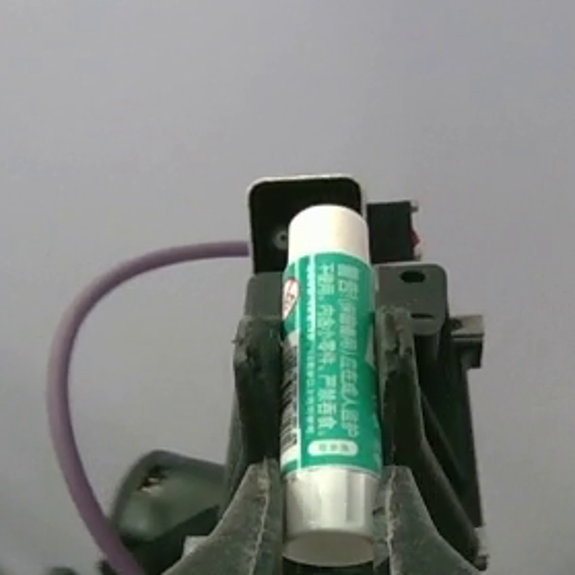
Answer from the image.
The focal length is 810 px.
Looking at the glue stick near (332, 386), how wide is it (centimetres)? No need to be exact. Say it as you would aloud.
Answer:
two centimetres
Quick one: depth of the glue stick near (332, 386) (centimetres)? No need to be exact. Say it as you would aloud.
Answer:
fifteen centimetres
